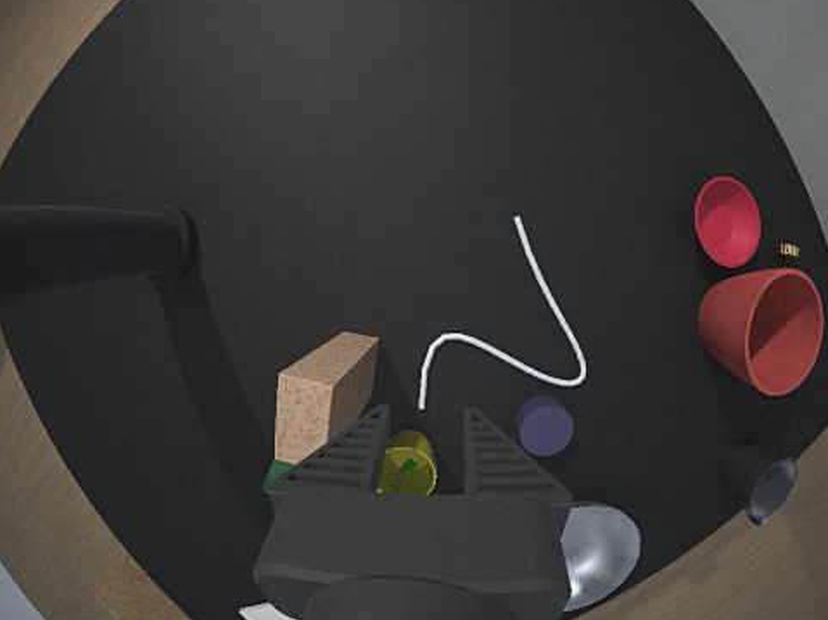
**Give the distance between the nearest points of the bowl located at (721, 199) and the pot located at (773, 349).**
about 0.4 inches

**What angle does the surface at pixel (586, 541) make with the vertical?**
about 87°

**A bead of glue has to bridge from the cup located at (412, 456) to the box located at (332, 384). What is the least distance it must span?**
about 1.5 inches

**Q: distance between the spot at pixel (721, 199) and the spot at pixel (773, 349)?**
about 6.9 inches

